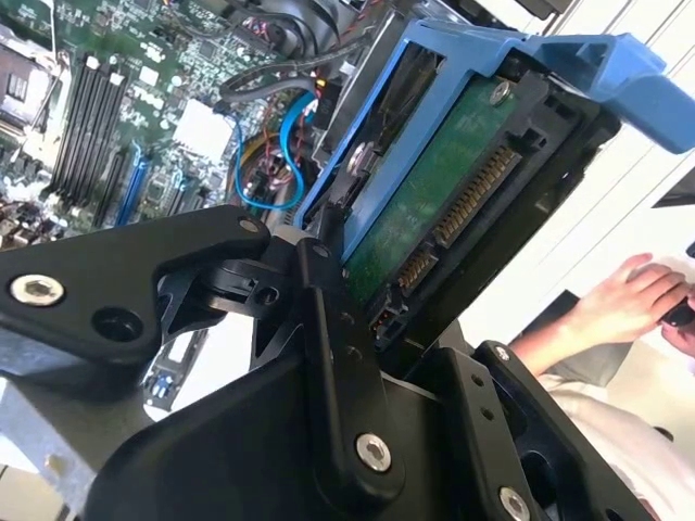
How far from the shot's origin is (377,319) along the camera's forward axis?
11.2cm

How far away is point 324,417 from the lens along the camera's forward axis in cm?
6.9

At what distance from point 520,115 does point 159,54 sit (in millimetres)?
369

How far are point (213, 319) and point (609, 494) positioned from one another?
9.7 cm

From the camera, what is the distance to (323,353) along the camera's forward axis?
0.080 m

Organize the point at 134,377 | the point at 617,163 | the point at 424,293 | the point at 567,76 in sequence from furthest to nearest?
the point at 617,163, the point at 424,293, the point at 567,76, the point at 134,377

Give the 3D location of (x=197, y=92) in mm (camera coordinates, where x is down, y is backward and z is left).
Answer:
(-148, -381, 133)

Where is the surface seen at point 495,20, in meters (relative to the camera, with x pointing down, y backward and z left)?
(-0.128, -0.229, -0.081)

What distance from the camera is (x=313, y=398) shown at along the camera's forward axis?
0.242 feet

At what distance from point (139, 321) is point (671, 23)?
0.478 m

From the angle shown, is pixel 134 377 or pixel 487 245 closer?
pixel 134 377

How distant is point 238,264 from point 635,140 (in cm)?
45.8

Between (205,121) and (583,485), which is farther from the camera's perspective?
(205,121)

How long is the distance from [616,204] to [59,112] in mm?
561

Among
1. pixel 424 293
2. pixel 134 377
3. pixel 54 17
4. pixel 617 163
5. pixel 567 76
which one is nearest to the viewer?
pixel 134 377

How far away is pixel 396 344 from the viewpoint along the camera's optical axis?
0.113 metres

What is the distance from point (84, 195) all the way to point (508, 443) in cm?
46.4

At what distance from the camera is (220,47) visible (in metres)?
0.363

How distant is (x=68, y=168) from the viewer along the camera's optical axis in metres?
0.415

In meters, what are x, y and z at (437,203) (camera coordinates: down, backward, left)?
(-0.013, -0.105, -0.022)

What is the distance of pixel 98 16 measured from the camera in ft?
1.151

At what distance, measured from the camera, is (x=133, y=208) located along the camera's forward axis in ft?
1.437

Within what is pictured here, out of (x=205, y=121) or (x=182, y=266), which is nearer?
(x=182, y=266)
